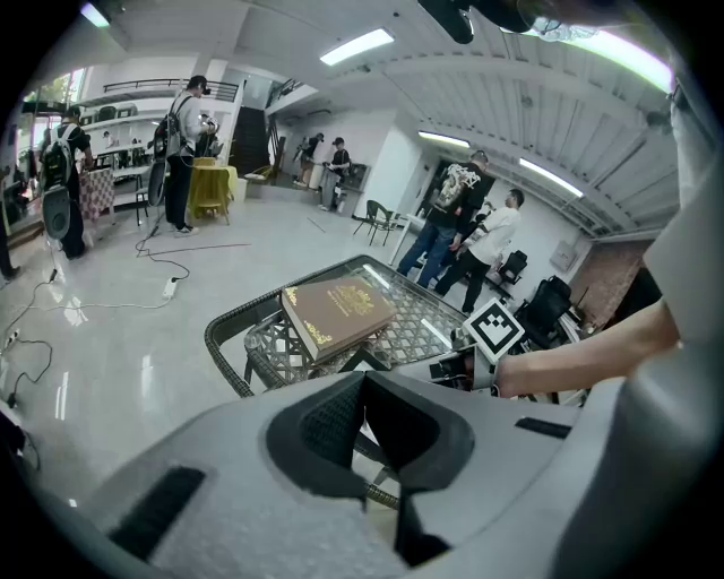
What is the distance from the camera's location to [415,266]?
7.997 feet

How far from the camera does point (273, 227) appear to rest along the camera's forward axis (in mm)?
2145

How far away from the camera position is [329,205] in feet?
12.394

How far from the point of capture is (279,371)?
9.55 inches

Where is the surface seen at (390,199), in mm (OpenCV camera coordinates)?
(768, -2256, 4091)

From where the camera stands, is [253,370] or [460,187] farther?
[460,187]

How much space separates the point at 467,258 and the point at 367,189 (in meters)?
2.868

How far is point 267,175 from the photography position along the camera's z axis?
108.94 inches

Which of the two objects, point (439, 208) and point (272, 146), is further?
point (272, 146)

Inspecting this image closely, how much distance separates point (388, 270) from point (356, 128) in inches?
180.85

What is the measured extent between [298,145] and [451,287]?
5.233m

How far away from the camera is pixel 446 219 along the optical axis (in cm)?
146.6

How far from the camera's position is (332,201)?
376.4 cm

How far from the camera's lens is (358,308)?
0.347 m

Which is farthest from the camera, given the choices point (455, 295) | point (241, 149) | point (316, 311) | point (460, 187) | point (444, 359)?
point (241, 149)

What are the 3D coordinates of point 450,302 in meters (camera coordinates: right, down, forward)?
(1.230, 0.214, 2.180)

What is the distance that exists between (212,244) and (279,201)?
93.30 inches

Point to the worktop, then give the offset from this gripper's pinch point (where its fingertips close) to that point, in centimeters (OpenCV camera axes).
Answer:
[419, 322], offset (16.4, 5.3, 37.6)
